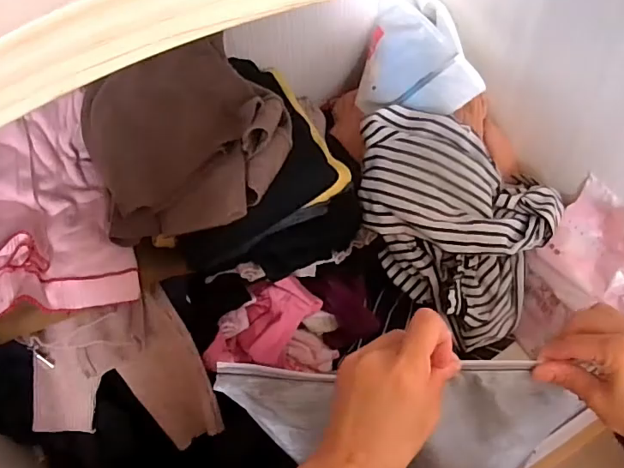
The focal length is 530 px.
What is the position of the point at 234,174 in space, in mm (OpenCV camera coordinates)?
(-70, -56, 478)

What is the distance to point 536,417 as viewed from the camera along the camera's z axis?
38.0cm

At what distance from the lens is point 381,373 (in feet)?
0.959

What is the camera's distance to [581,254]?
584 mm

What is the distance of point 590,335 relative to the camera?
324 millimetres

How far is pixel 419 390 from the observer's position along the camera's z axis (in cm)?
28.6

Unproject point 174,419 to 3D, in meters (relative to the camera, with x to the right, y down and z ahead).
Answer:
(-0.158, 0.201, 0.556)

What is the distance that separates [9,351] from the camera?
0.522 metres

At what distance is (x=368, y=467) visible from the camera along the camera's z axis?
0.939 ft

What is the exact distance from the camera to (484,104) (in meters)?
0.703

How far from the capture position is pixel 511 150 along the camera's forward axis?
710 millimetres
